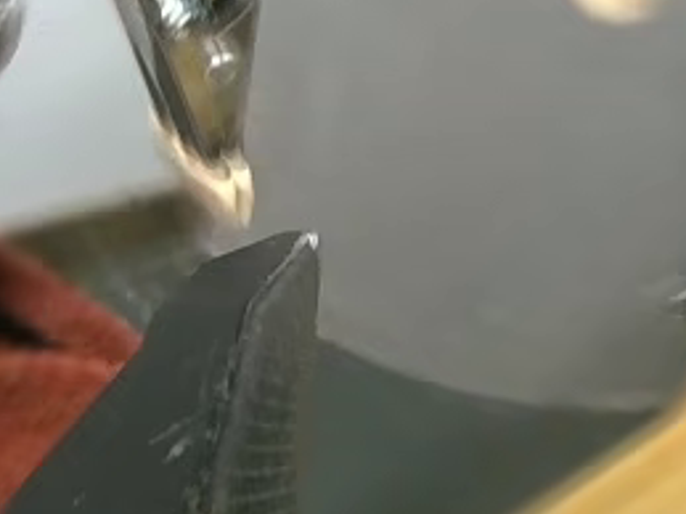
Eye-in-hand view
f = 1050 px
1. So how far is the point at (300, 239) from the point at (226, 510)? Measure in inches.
1.3
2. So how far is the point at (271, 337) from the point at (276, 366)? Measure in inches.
0.1
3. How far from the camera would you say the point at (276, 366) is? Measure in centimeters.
8.2
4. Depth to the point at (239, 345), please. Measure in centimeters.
7.7
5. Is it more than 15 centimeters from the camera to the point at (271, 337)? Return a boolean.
False
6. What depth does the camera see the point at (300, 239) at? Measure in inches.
3.8
